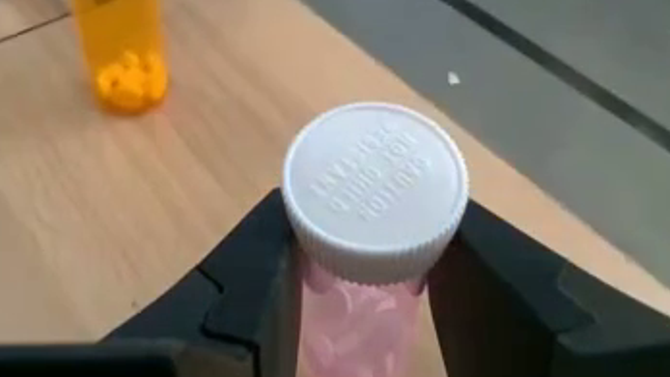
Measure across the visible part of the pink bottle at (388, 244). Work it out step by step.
Physical size ≈ 2.1 cm
Edges: (303, 254), (451, 237)
Size in the image = √((451 - 303)² + (254 - 237)²) = 149 px
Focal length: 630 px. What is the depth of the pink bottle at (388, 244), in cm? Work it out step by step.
Depth = focal length × physical size / size in the image = 630 × 2.1 / 149 = 8.9 cm
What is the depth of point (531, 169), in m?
1.47
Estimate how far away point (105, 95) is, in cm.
17.8
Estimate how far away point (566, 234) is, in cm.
16.6
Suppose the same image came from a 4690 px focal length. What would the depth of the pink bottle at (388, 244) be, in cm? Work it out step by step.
Depth = focal length × physical size / size in the image = 4690 × 2.1 / 149 = 66.1 cm
